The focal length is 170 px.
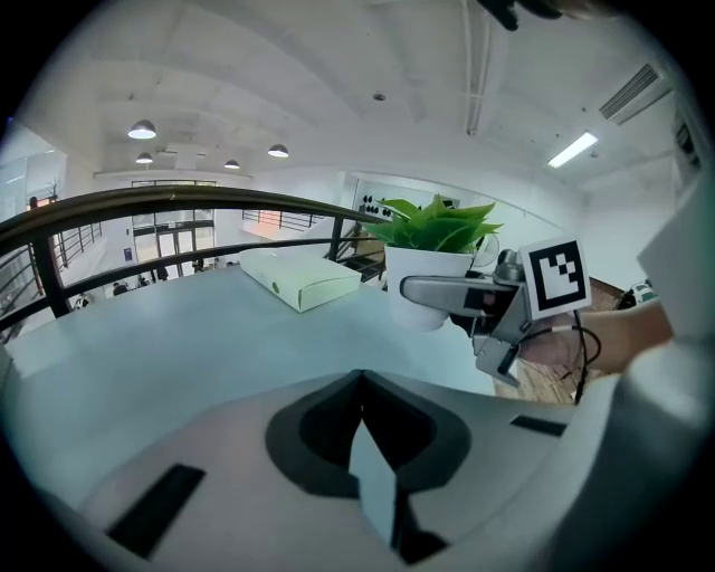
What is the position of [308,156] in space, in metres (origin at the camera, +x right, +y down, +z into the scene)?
(-1.410, -3.764, 4.006)

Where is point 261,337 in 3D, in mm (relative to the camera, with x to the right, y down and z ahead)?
(-165, 86, 260)

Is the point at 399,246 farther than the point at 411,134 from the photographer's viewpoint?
No

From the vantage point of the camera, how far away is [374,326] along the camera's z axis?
0.370 meters

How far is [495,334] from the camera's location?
0.465 feet

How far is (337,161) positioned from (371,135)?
107.5cm

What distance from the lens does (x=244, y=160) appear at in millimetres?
4399

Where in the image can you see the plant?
(436, 229)

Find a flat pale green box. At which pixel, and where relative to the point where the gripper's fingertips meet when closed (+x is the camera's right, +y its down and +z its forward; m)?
[299, 283], offset (-0.132, -0.063, 0.238)

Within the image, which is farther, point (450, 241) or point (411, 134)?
point (411, 134)

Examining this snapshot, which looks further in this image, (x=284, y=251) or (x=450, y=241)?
(x=284, y=251)

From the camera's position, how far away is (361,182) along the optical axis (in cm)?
514.3

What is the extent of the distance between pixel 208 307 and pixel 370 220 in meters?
1.490

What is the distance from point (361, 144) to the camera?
3.396 meters

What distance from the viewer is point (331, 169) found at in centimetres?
402.8

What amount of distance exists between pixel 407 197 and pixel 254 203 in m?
5.494

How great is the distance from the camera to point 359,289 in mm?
538

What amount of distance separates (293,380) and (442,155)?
4307mm

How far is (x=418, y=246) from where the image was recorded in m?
0.183
